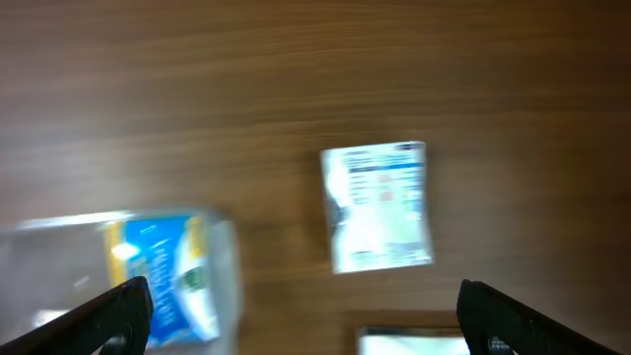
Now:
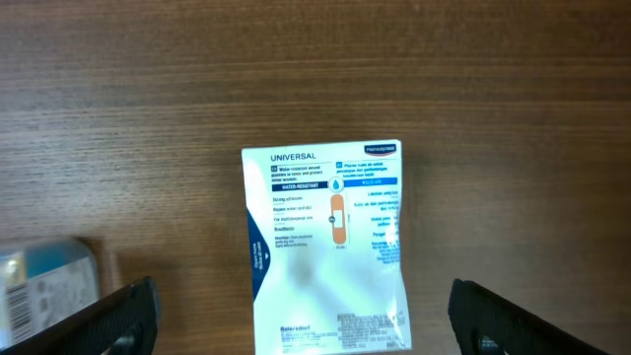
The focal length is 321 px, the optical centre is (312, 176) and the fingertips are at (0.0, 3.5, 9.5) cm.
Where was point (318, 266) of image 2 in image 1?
[374, 215]
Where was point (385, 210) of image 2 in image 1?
[412, 181]
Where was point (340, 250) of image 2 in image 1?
[387, 205]
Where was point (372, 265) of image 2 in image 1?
[406, 214]
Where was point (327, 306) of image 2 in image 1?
[379, 238]
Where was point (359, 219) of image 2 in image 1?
[396, 187]
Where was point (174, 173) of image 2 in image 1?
[274, 165]
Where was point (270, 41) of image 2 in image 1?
[335, 81]
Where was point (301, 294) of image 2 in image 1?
[364, 231]
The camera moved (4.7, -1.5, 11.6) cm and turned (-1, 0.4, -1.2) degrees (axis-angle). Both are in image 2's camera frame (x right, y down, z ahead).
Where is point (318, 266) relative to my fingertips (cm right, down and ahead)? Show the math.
In image 1: (374, 215)
Lens distortion: small
Without the rotation = (374, 215) rotated by (1, -0.4, 1.2) degrees = (371, 211)
Shift in y = 211 - 266 = -55 px
Pixels from centre = 211 - 176 = 35 px
Depth = (focal length × move down - pixels from centre × move ahead) / shift = (321 × (-1.5) - 35 × 11.6) / (-55) = (-481.5 - 406) / (-55) = -887.5 / (-55) = 16.1 cm
Right of the camera = (x - centre x) × depth / focal length = (318 - 312) × 16.1 / 321 = 0.3 cm
Down from the camera = (y - centre y) × depth / focal length = (266 - 176) × 16.1 / 321 = 4.5 cm
Offset = (right, down, depth) - fingertips = (0.3, 4.5, 16.1) - (0.0, 3.5, 9.5) = (0.3, 1.0, 6.6) cm
Between the fingers? no
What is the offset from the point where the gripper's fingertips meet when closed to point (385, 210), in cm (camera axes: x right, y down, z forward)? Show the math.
In image 1: (412, 181)
Lens distortion: small
Without the rotation = (412, 181) rotated by (1, -0.4, 1.2) degrees = (409, 177)
Shift in y = 177 - 210 = -33 px
Pixels from centre = 177 - 176 = 1 px
Depth = (focal length × move down - pixels from centre × move ahead) / shift = (321 × (-1.5) - 1 × 11.6) / (-33) = (-481.5 - 11.6) / (-33) = -493.1 / (-33) = 14.9 cm
Right of the camera = (x - centre x) × depth / focal length = (385 - 312) × 14.9 / 321 = 3.4 cm
Down from the camera = (y - centre y) × depth / focal length = (210 - 176) × 14.9 / 321 = 1.6 cm
Offset = (right, down, depth) - fingertips = (3.4, 1.6, 14.9) - (0.0, 3.5, 9.5) = (3.4, -1.9, 5.4) cm
Between the fingers? no
